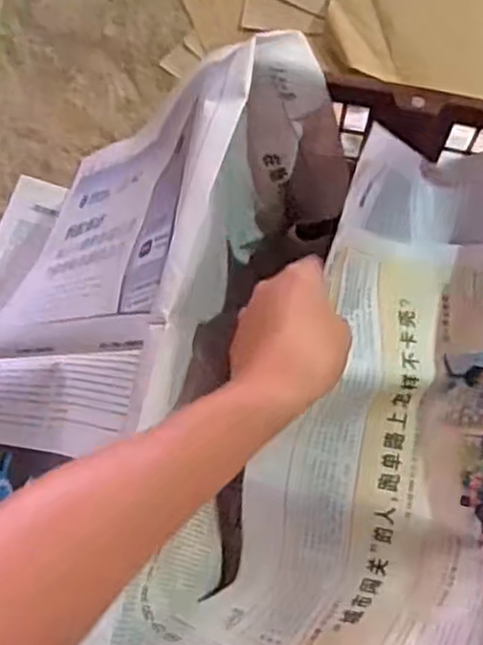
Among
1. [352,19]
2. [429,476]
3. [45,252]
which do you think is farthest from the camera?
[352,19]

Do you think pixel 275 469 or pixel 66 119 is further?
pixel 66 119

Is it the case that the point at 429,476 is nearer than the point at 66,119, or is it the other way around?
the point at 429,476

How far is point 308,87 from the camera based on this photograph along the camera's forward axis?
1.841ft

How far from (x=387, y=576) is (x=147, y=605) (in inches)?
6.98

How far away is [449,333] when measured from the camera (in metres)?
0.575

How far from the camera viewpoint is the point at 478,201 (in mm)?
587

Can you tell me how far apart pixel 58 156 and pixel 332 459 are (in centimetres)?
53.3

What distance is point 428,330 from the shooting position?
1.866 feet

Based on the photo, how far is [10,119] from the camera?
90.4cm

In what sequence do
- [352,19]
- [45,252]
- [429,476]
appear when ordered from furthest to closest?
1. [352,19]
2. [45,252]
3. [429,476]

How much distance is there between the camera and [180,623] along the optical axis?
1.622 feet

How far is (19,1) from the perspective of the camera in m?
0.957

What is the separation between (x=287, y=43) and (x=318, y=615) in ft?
1.378

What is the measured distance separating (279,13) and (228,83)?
1.446 feet

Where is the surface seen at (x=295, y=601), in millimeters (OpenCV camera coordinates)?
(41, 212, 530)

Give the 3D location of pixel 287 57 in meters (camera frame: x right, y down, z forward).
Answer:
(0.035, -0.192, 0.553)

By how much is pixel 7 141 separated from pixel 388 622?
69.7 centimetres

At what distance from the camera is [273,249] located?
67.9 centimetres

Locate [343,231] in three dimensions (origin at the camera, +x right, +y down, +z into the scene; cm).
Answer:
(7.2, -6.1, 51.1)

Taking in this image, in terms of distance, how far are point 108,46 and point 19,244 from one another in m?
0.289

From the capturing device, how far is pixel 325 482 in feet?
1.784

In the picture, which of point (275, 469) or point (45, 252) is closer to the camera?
point (275, 469)
